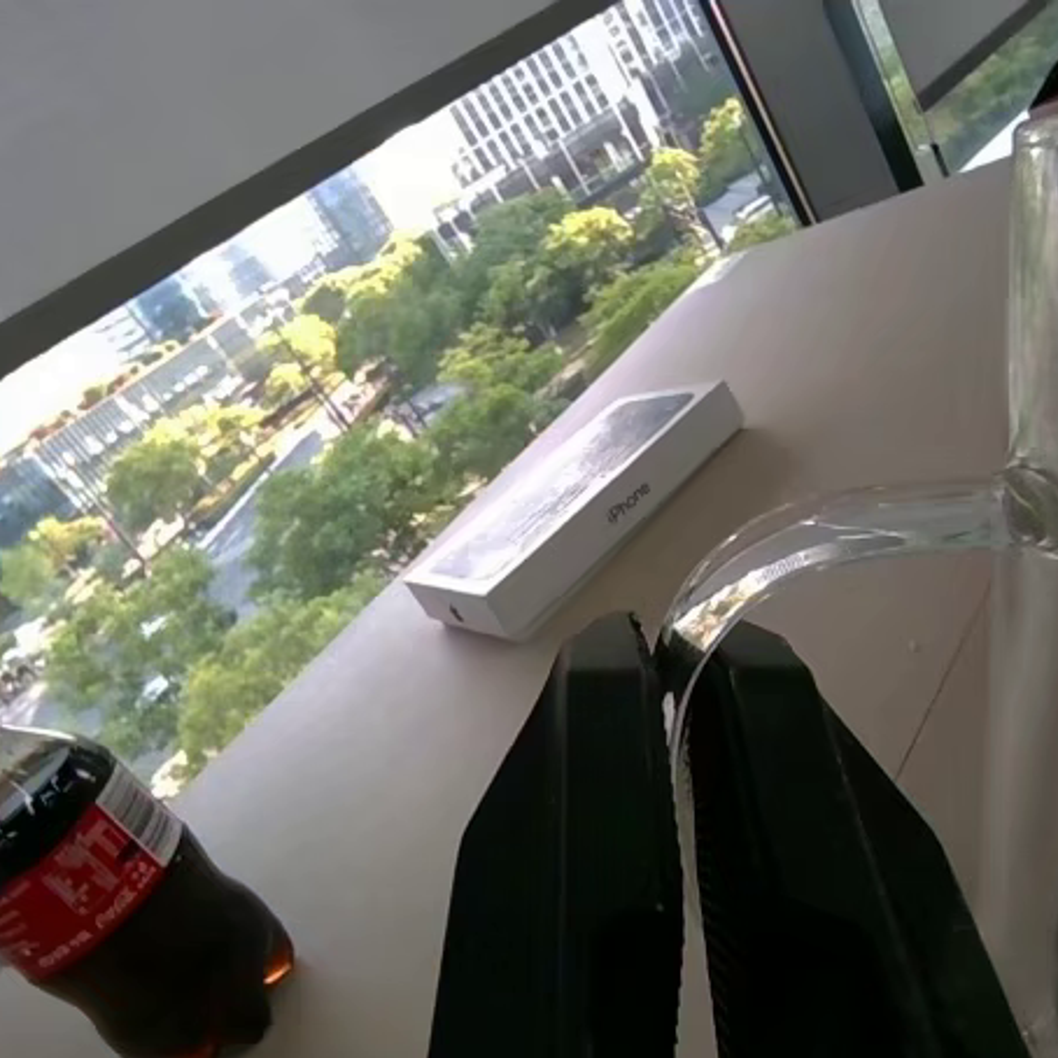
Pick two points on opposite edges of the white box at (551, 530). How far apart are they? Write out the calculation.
True span ≈ 18.6 cm
Edges: (445, 622), (723, 385)
Span in the image = √((723 - 445)² + (622 - 385)²) = 365 px
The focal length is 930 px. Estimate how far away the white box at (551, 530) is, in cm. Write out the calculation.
Distance = focal length · true span / span in the image = 930 · 18.6 / 365 = 47.4 cm
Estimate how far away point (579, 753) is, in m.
0.070
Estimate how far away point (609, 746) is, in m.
0.071
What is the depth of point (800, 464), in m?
0.413
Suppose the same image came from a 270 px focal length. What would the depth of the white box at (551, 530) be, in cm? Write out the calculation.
Distance = focal length · true span / span in the image = 270 · 18.6 / 365 = 13.8 cm
